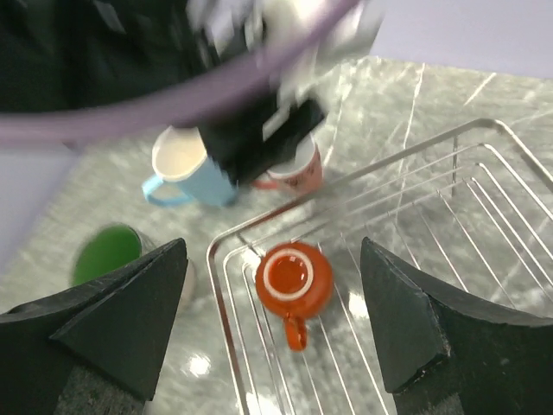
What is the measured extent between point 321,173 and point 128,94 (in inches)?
11.43

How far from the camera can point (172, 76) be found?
18.2cm

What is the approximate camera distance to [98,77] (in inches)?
6.14

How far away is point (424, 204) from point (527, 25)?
0.758 ft

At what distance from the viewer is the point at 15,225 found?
0.604m

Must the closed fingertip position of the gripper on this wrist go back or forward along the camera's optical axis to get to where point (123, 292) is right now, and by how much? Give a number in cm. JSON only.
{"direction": "back", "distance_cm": 5.7}

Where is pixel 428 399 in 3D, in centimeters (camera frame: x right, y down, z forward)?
(3.4, 4.6, 7.9)

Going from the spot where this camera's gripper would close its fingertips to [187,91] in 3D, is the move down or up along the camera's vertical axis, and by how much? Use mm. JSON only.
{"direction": "up", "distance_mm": 81}

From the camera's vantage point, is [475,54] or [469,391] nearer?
[469,391]

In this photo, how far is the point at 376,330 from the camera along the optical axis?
12.2cm

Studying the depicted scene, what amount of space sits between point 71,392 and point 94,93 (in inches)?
5.21

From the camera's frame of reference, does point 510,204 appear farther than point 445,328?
Yes

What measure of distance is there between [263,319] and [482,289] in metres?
0.246

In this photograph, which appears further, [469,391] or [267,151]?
[267,151]

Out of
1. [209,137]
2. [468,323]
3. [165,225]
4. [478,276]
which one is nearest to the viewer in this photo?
[468,323]

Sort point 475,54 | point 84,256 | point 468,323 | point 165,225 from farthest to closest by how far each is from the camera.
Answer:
point 165,225, point 475,54, point 84,256, point 468,323

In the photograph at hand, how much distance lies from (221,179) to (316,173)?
126 millimetres

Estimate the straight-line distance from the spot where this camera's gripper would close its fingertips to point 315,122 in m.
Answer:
0.113

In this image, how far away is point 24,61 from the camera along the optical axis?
13.1 cm

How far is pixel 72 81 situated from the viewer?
14.7 cm

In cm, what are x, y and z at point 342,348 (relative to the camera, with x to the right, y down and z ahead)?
(6.6, 15.8, 37.4)

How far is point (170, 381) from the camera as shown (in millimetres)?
420

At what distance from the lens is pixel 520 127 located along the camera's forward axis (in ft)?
1.341

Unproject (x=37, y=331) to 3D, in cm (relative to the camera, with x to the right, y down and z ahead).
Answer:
(-4.5, 2.3, 6.1)

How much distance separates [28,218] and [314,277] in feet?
1.892

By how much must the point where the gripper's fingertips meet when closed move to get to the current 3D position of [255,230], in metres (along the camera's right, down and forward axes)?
(-0.033, 0.015, 0.318)

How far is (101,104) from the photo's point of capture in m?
0.162
